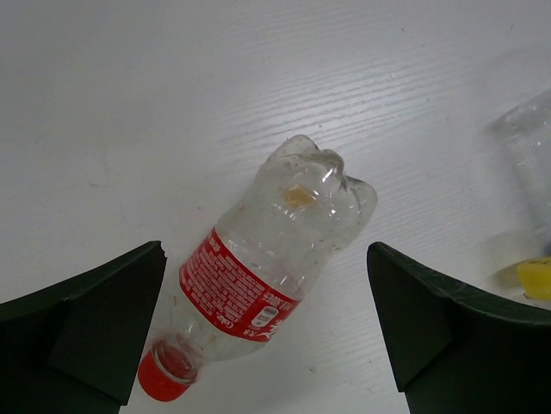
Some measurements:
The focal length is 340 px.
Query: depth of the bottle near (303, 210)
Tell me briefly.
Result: It's 6.3 inches away.
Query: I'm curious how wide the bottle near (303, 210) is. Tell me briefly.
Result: Around 2.2 inches, I'd say.
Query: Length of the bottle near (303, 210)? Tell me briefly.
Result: I'd say 6.2 inches.
